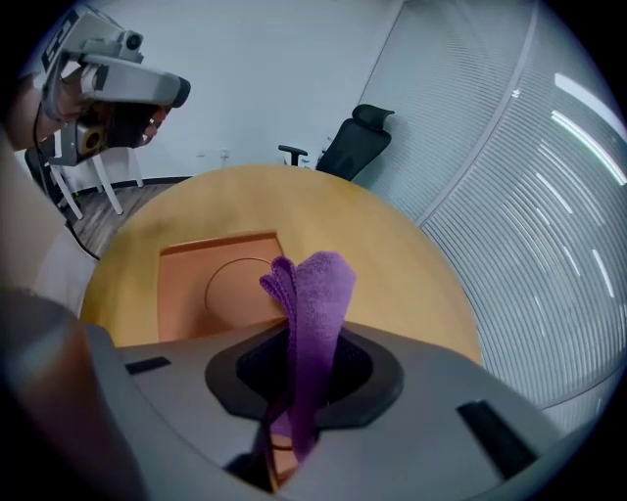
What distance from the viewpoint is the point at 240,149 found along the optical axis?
54.04 inches

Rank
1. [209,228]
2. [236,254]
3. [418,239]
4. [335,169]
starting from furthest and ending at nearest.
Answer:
[335,169] → [418,239] → [209,228] → [236,254]

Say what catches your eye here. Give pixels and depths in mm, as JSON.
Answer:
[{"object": "purple cloth", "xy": [313, 294], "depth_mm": 82}]

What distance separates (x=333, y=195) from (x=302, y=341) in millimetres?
492

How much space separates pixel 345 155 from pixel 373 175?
272 mm

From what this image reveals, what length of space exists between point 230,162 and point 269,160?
46.5cm

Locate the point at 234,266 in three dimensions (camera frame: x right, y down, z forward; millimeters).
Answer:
(-86, 21, 151)

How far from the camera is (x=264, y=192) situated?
381 mm

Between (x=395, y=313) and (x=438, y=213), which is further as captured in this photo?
(x=438, y=213)

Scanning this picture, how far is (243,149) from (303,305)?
1.89 metres

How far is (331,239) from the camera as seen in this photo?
345mm

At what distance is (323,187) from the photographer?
51.3 centimetres

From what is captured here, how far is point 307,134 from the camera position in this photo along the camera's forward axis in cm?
140.5

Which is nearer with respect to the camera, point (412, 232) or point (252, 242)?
point (252, 242)

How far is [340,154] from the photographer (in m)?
1.05

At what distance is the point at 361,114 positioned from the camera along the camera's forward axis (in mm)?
849

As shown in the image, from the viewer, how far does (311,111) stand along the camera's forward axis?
1.20 meters

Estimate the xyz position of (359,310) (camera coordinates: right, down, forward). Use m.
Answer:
(0.082, 0.113, 0.246)
